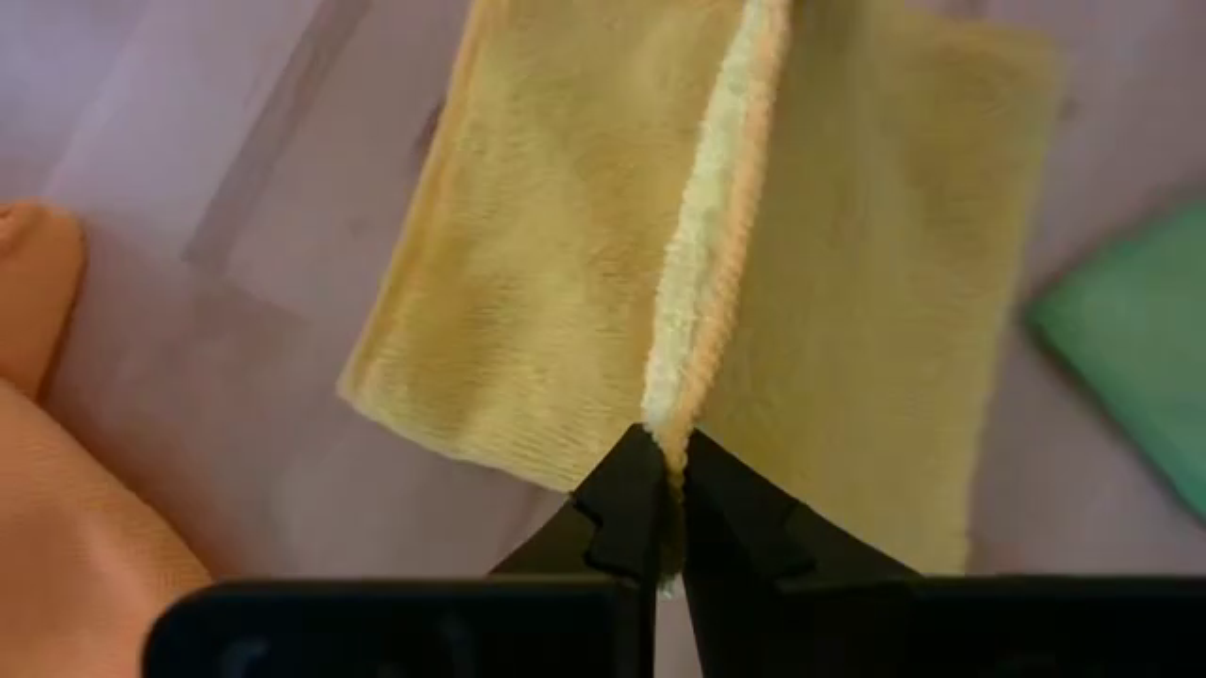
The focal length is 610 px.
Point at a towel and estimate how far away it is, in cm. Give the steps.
Position in the image: (767, 260)
Opposite edges: (423, 178), (1004, 306)
Size in the image = sqrt((1004 - 423)**2 + (306 - 178)**2) = 595 px
Actual size ~ 16.8 cm
Distance from the camera = focal length * actual size / size in the image = 610 * 16.8 / 595 = 17.2 cm
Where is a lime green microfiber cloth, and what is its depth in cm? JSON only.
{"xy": [1120, 317], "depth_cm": 17.1}
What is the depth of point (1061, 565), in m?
0.170
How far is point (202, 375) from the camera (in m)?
0.169
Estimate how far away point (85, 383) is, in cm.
16.8
